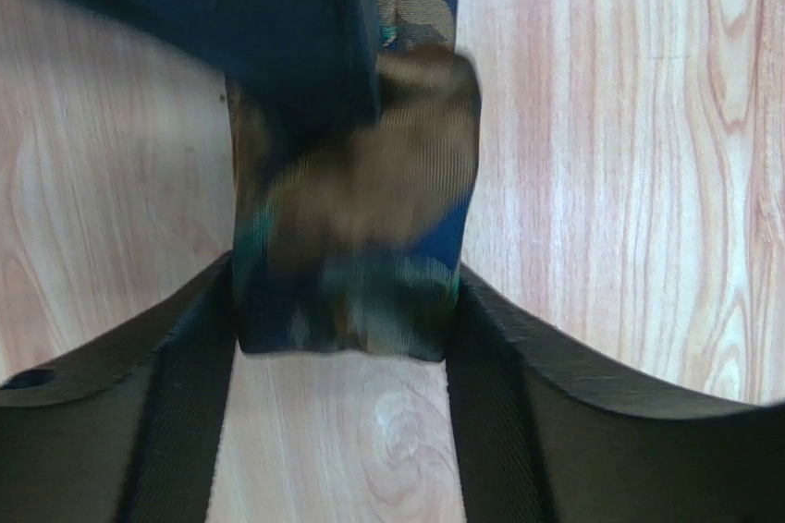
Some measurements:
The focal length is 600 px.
The gap from the gripper tips to the small roll at (355,233) is around 4 cm.
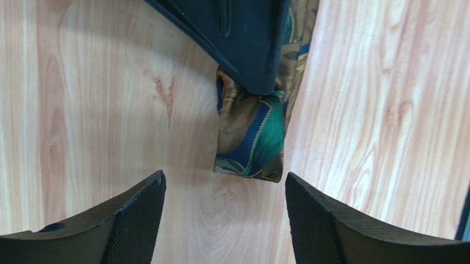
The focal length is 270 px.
The gap from the gripper tips to the small roll at (251,140) is around 3 cm.
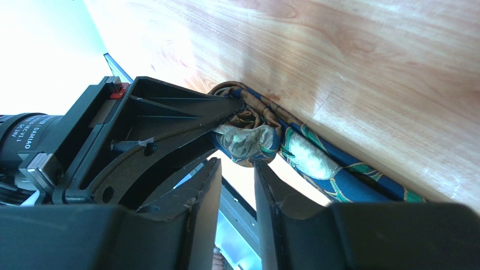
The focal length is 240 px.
The gap from the gripper tips to the small started roll at (248,138) is around 2 cm.
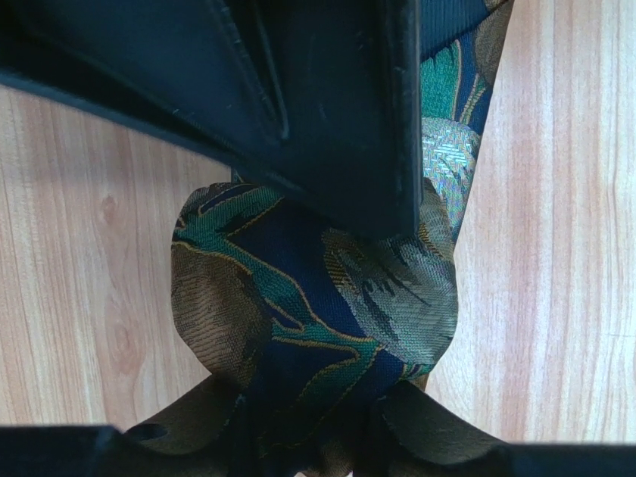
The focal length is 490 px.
The gap from the gripper tips to the roll at (312,296) is around 6 cm.
